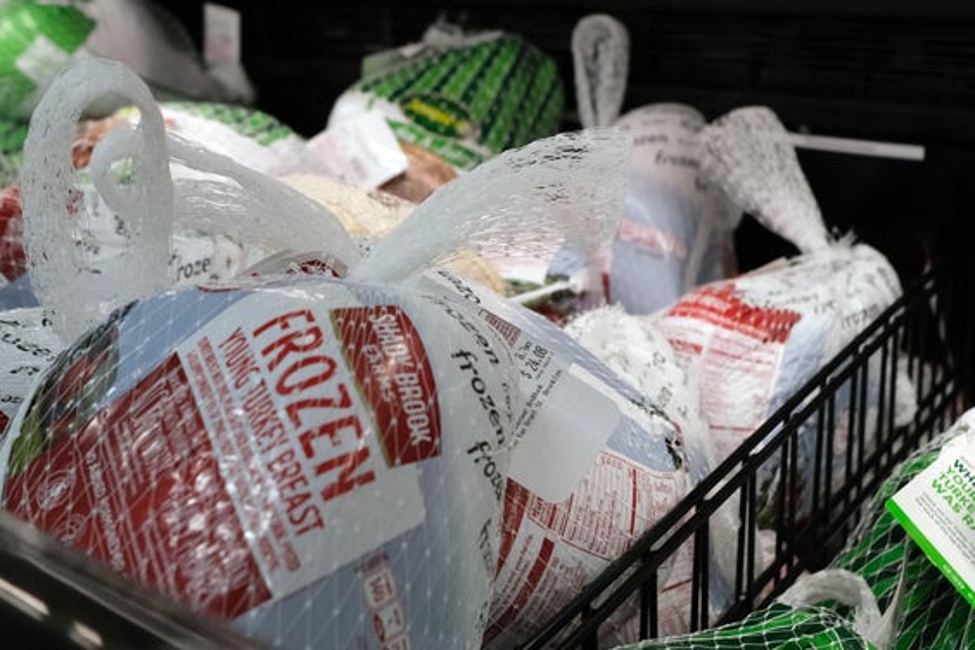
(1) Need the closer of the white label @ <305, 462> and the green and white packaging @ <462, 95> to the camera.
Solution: The white label.
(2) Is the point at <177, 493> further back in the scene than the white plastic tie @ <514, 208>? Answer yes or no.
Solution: No.
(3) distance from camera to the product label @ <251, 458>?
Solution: 0.850 meters.
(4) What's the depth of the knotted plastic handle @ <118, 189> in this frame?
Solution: 0.994 meters.
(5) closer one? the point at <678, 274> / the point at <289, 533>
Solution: The point at <289, 533>.
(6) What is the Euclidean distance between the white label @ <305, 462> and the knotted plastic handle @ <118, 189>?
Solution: 0.213 meters.
